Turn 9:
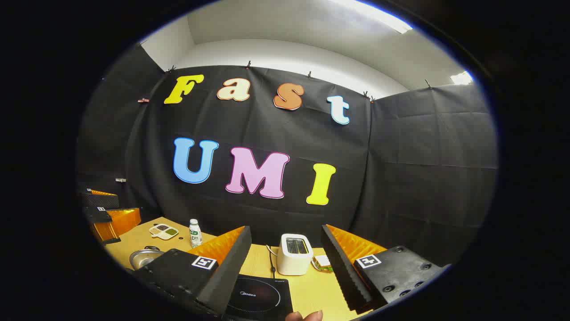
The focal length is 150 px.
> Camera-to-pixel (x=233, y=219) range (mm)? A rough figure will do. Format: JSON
{"value_mm": 849}
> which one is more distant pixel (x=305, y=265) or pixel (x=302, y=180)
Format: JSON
{"value": "pixel (x=302, y=180)"}
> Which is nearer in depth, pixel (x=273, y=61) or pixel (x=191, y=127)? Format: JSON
{"value": "pixel (x=191, y=127)"}
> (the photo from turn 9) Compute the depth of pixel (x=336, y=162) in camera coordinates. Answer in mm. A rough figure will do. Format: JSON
{"value_mm": 1002}
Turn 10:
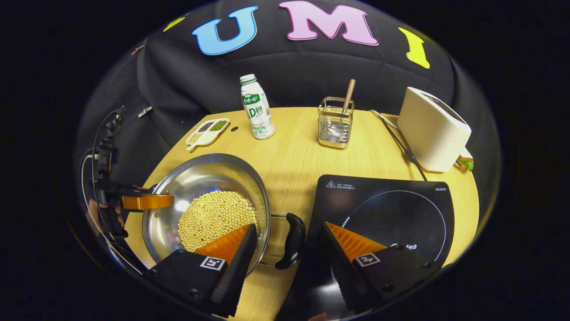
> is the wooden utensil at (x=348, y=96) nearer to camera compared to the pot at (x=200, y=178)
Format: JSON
{"value": false}
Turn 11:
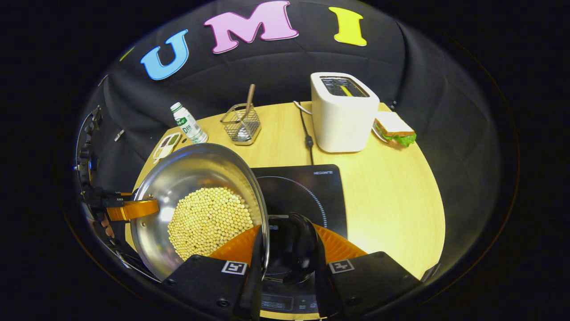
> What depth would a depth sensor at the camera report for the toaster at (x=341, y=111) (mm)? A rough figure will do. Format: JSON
{"value_mm": 230}
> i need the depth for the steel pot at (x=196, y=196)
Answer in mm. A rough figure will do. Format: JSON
{"value_mm": 209}
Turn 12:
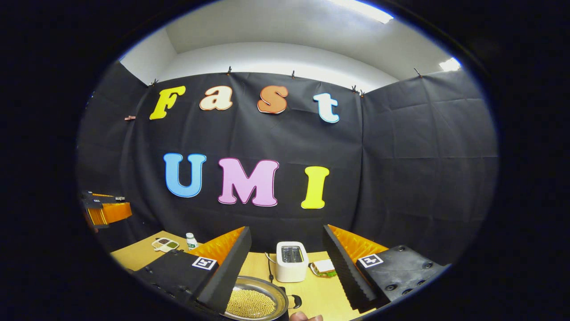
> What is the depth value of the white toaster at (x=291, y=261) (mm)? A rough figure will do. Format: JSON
{"value_mm": 443}
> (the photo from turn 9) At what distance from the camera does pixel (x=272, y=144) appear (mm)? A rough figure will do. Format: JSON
{"value_mm": 941}
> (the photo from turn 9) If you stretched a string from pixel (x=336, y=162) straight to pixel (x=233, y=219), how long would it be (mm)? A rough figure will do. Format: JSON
{"value_mm": 849}
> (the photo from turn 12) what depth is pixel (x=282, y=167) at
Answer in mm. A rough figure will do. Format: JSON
{"value_mm": 918}
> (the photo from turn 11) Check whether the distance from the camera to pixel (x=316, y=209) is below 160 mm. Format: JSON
{"value": false}
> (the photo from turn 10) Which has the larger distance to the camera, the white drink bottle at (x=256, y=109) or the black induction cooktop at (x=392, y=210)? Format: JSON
{"value": "white drink bottle"}
